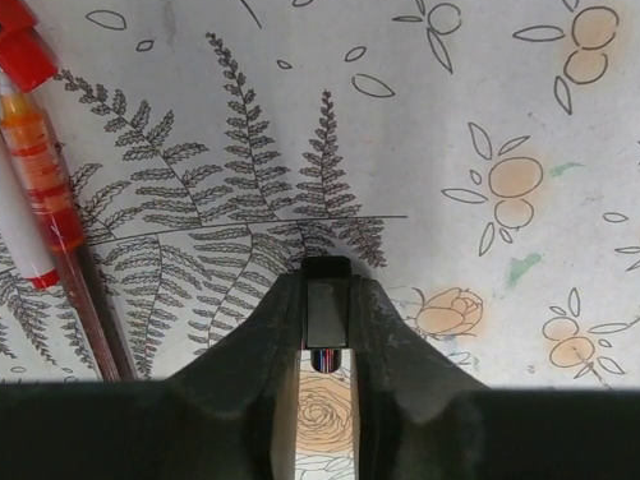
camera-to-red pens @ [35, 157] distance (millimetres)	130
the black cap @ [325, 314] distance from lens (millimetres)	145
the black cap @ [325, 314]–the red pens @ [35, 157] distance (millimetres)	80
